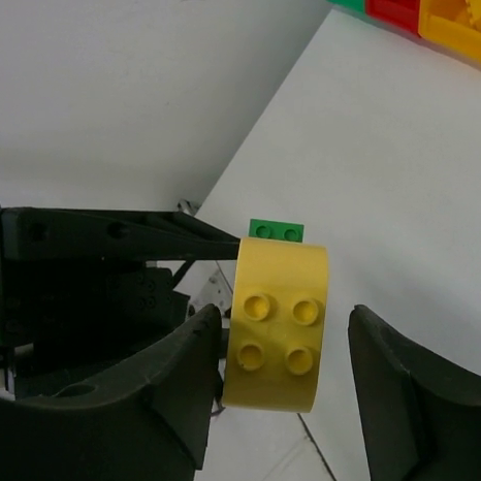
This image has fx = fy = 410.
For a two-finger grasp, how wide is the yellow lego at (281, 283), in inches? 1.2in
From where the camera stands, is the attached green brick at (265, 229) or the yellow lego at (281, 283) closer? The yellow lego
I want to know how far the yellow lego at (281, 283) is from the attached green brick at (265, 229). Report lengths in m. 0.061m
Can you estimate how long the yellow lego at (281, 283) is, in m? 0.059m
